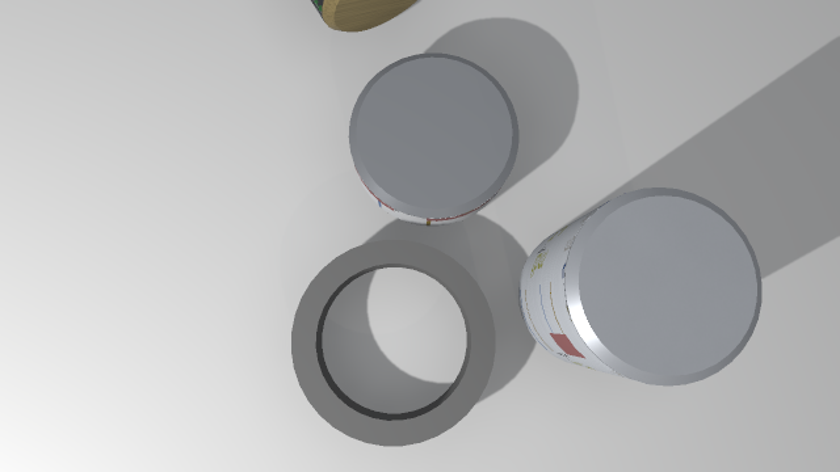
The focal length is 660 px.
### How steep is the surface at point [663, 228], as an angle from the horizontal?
approx. 0 deg

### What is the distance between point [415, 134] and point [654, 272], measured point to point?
approx. 0.14 m

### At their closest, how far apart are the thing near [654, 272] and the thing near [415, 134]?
approx. 0.03 m

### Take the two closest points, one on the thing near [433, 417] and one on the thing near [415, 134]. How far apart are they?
approx. 0.01 m

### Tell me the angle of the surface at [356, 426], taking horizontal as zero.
approx. 0 deg

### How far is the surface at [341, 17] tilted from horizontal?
approx. 90 deg

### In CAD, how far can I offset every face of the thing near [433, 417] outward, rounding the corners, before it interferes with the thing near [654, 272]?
approx. 0.02 m

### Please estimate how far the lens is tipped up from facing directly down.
approx. 7 deg

